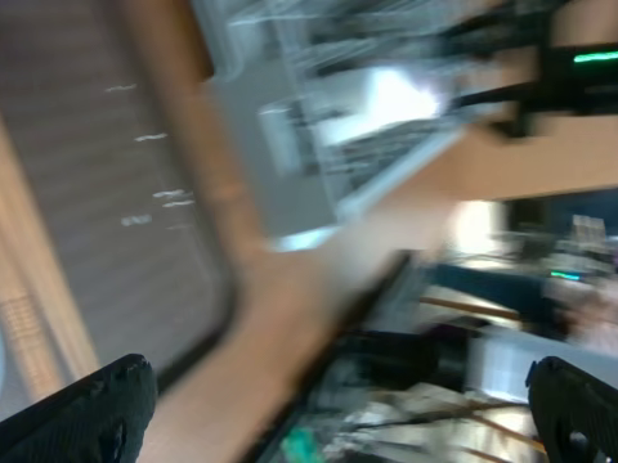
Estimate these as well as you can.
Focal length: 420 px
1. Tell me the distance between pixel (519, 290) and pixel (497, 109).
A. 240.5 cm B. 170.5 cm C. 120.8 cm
B
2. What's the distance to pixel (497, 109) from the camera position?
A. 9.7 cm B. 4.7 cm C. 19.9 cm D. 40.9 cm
D
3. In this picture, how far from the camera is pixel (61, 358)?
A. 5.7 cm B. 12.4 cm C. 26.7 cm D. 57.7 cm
C
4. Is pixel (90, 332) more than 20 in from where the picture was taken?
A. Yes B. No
B
